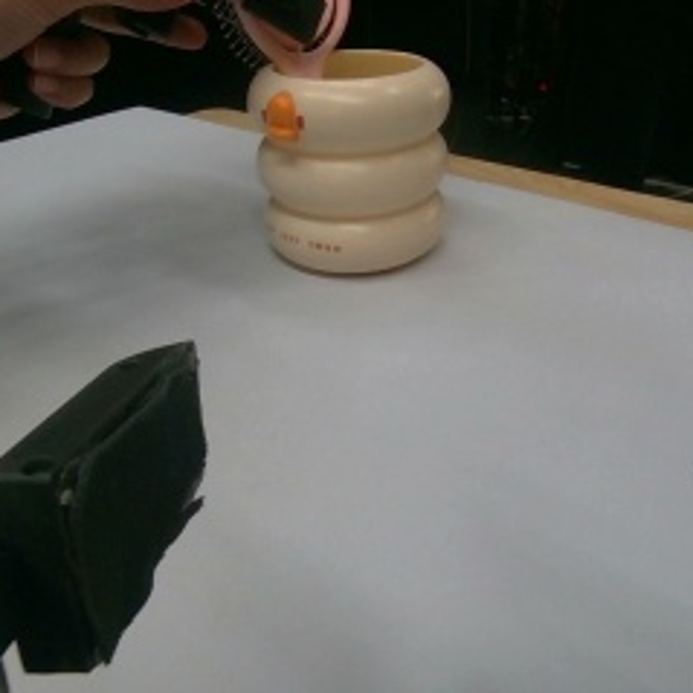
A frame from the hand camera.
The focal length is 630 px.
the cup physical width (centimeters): 9.4
